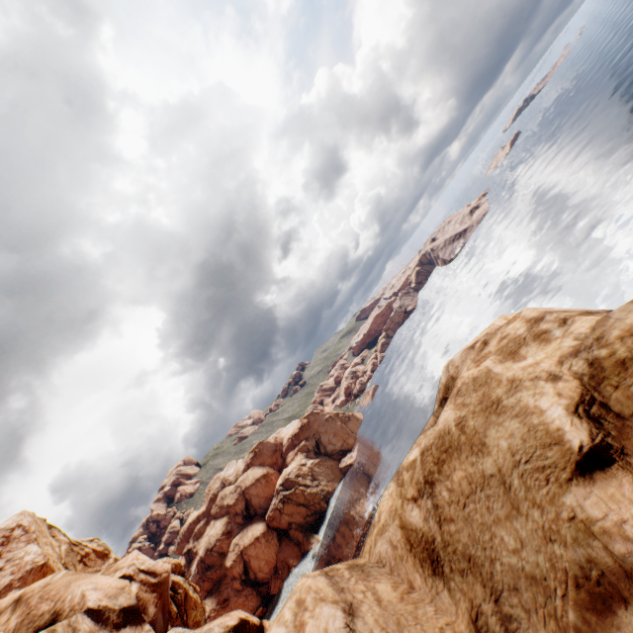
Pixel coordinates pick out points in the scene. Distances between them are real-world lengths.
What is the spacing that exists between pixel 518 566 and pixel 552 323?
1960 millimetres

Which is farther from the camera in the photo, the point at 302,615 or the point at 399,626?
the point at 302,615

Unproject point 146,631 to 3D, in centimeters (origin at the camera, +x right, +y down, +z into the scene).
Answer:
(-315, 586, 588)

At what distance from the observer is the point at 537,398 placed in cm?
258

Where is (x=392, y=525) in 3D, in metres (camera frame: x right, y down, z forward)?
(0.90, 2.49, 3.77)

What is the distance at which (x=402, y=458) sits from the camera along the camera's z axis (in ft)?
233

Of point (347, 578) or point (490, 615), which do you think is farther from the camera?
point (347, 578)

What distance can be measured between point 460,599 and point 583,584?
1398 millimetres

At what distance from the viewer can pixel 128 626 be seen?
5637 millimetres

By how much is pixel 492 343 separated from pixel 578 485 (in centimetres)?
210

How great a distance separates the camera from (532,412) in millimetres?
2555

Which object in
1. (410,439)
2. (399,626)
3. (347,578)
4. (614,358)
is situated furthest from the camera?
(410,439)

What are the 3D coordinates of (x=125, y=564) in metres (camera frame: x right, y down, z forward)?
(-5.17, 6.70, 8.55)

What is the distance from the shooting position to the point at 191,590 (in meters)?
38.7

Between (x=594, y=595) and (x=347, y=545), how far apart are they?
8325cm

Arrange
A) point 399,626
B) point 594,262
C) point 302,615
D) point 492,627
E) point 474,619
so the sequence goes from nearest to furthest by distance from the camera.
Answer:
point 492,627 → point 474,619 → point 399,626 → point 302,615 → point 594,262

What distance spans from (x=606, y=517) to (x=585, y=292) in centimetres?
6261

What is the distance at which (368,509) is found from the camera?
70.6m

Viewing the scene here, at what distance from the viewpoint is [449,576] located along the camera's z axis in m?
2.91

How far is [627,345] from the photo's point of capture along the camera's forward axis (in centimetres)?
207

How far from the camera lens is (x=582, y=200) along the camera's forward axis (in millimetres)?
68375

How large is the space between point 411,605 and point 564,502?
6.26 ft

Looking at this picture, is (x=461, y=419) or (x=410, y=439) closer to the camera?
(x=461, y=419)
